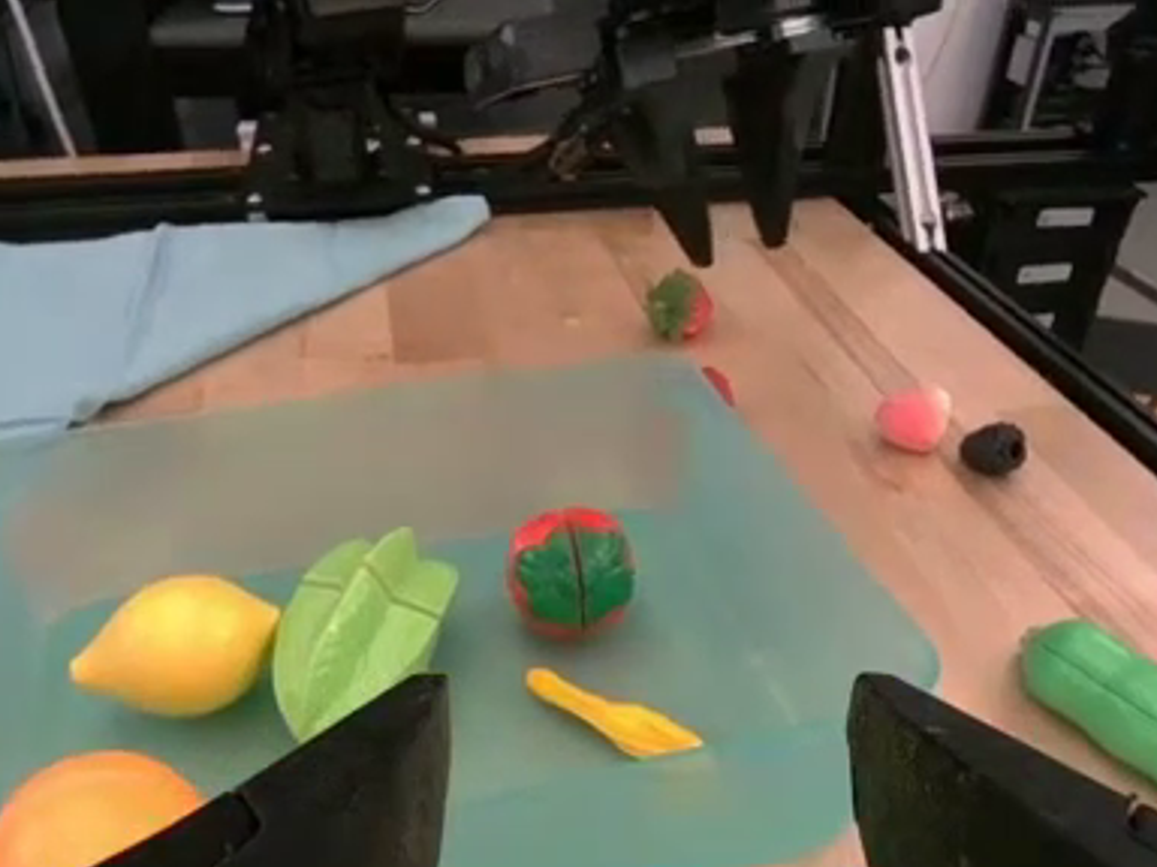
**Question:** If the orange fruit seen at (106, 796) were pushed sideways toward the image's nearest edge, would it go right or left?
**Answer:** left

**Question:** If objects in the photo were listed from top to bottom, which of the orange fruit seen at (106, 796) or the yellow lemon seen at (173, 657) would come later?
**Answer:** the orange fruit

